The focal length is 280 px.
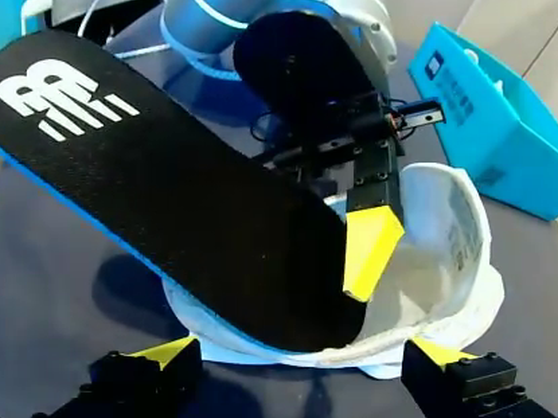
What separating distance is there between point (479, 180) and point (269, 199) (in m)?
0.371

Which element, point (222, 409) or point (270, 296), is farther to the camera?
point (222, 409)

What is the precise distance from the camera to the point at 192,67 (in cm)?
39.2

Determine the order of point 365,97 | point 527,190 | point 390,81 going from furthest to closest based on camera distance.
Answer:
point 390,81 > point 527,190 > point 365,97

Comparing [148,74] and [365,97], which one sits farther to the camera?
[148,74]

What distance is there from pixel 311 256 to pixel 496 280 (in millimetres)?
213

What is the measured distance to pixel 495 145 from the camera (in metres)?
0.283

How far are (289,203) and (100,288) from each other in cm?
19.1

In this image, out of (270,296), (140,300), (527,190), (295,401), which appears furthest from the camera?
(527,190)

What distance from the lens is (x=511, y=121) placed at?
25.0 cm

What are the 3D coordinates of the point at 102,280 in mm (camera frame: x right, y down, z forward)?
(-152, 56, 203)

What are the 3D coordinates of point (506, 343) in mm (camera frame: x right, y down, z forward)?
(268, 153, 226)

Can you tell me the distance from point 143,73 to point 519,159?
564 mm

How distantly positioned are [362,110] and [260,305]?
11.5 cm

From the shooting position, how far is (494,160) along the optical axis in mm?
298

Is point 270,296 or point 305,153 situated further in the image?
point 305,153

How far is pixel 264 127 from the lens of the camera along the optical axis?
33.4cm

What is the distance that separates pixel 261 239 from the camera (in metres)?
0.097

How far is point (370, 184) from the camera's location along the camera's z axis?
0.125 meters

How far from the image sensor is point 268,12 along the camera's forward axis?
0.399ft

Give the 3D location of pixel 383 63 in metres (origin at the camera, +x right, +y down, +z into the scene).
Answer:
(0.084, -0.124, 0.204)

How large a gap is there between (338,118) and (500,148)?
28.2cm

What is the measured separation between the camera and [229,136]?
31.7cm
